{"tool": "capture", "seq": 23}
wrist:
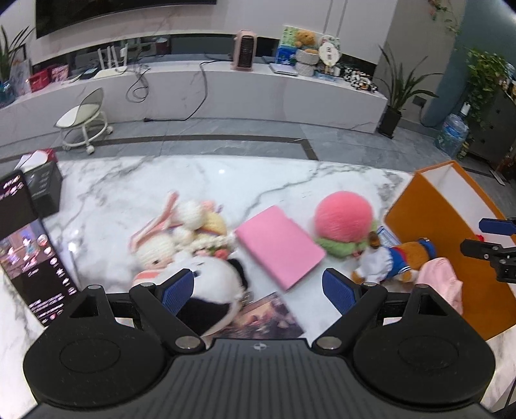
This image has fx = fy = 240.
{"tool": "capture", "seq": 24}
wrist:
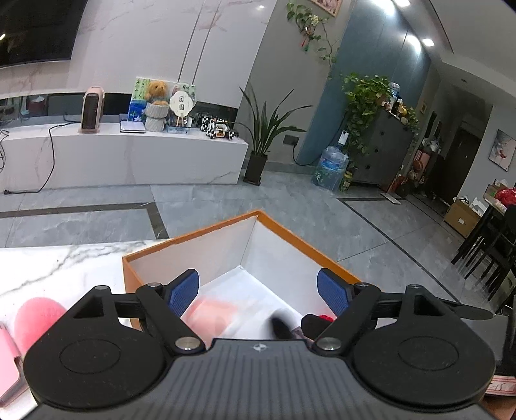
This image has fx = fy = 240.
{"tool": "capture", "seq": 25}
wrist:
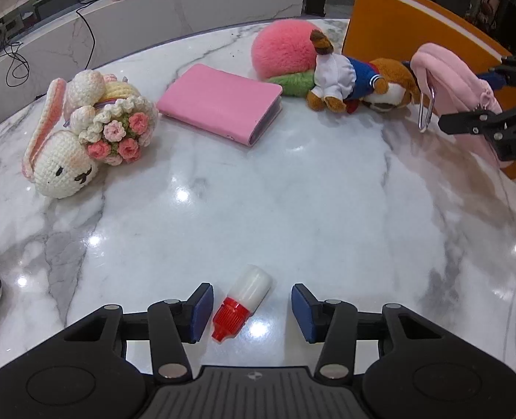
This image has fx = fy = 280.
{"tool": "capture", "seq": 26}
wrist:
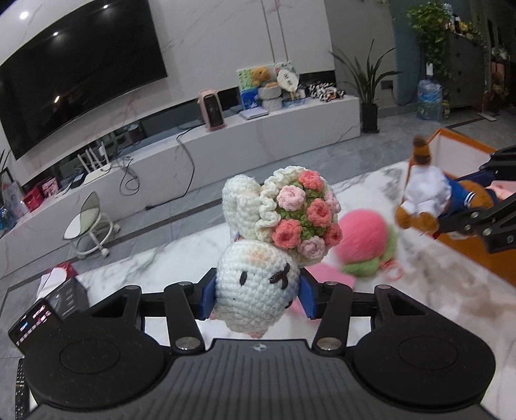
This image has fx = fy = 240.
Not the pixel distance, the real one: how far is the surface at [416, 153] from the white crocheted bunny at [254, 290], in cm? 16.7 centimeters.
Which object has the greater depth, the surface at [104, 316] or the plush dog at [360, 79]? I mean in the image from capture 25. The plush dog at [360, 79].
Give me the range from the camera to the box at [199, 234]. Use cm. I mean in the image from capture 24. 27.3 centimeters.
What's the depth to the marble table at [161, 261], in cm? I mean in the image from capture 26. 40.3 centimeters.
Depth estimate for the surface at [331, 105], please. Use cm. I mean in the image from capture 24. 206.4 centimeters.
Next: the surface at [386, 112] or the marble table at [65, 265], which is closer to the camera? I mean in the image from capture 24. The marble table at [65, 265].
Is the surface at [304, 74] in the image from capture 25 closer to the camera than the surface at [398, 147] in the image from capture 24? Yes.
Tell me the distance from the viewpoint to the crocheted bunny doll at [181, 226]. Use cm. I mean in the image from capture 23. 24.1 centimeters.
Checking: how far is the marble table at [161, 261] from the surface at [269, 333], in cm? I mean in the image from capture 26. 23.8 centimeters.
